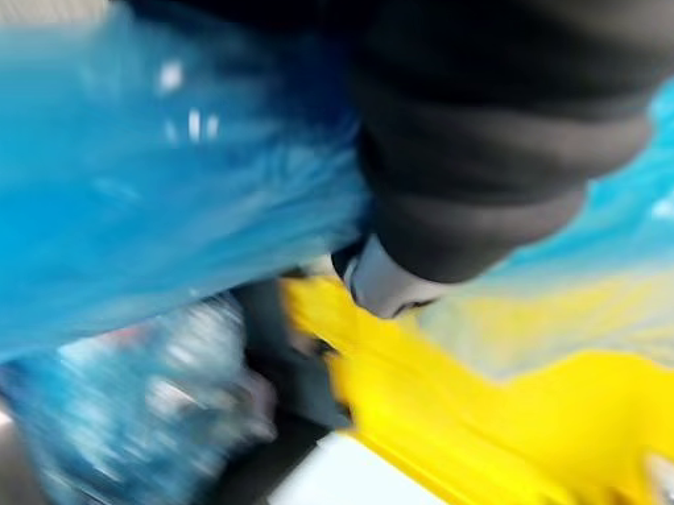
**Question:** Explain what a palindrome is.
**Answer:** A palindrome is a word or phrase that reads the same forwards and backwards.

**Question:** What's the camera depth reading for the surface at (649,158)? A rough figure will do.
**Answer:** Around 13 centimetres.

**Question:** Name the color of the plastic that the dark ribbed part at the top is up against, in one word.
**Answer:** Blue

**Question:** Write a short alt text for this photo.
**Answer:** A blurry close-up shows shiny blue plastic, a bright yellow object and a dark ribbed shape.

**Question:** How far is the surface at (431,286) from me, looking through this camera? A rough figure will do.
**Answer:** Around 10 centimetres.

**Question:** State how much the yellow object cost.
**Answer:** Can't tell from the photo.

